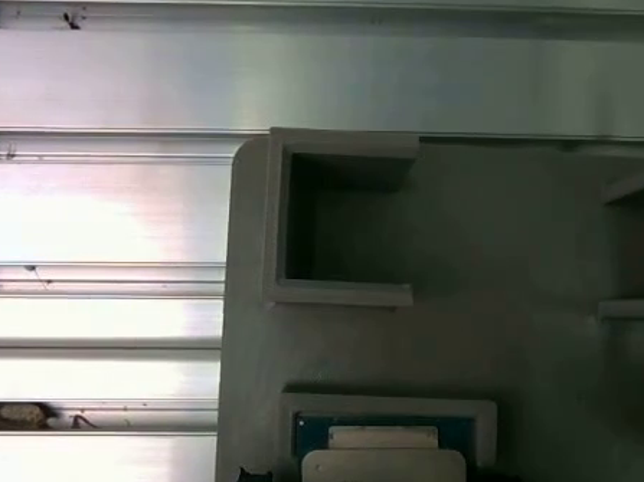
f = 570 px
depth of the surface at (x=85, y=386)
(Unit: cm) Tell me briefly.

16.7 cm, roughly.

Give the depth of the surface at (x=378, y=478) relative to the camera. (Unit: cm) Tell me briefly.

Somewhere near 14.2 cm.

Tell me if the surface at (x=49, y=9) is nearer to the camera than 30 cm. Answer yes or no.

Yes

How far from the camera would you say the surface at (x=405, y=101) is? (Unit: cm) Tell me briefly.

Roughly 17.3 cm from the viewpoint.

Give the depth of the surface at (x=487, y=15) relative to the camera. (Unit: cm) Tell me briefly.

17.7 cm.

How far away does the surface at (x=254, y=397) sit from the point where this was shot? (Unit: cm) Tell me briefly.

Roughly 15.8 cm from the viewpoint.

